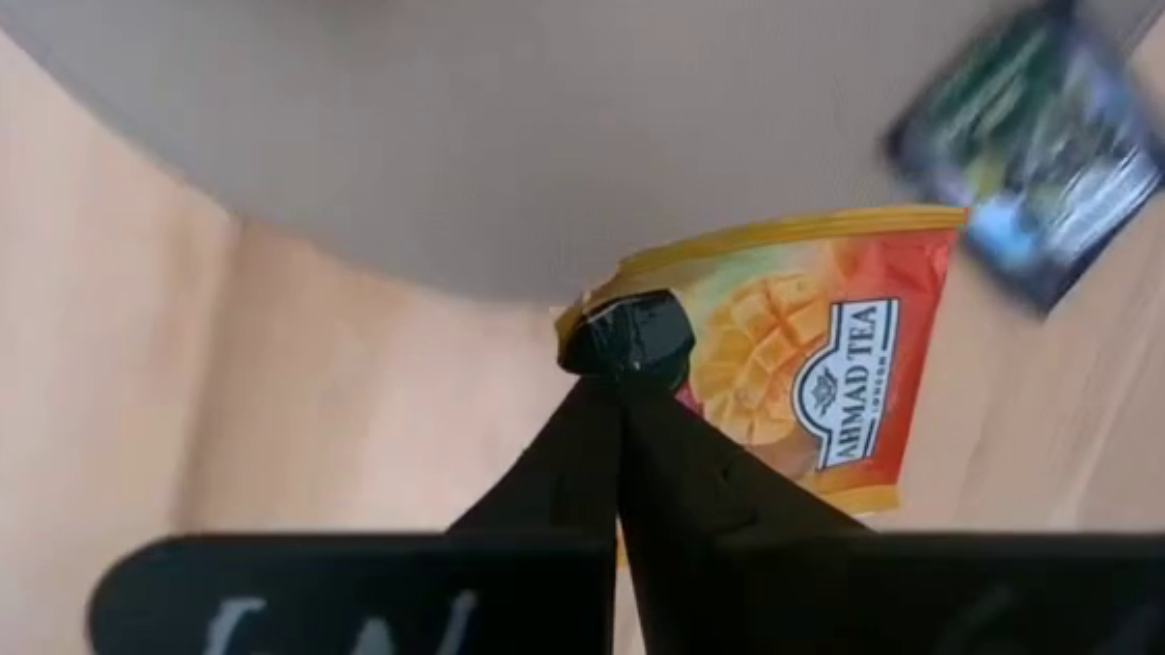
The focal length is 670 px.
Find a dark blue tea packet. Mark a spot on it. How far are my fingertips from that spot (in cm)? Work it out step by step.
Where the fingertips would meet: pixel (616, 405), depth: about 11.0 cm
Dark blue tea packet: pixel (1027, 144), depth: about 18.6 cm
Forward = object depth - fingertip depth = 18.6 - 11.0 = 7.6 cm
Right of the fingertips: about 12.2 cm
Down from the fingertips: about -5.9 cm
Distance = sqrt(forward^2 + right^2 + down^2) = sqrt(7.6^2 + 12.2^2 + (-5.9)^2) = 15.5 cm
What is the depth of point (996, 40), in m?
0.18
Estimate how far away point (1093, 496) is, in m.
0.22
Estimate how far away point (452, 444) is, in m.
0.18
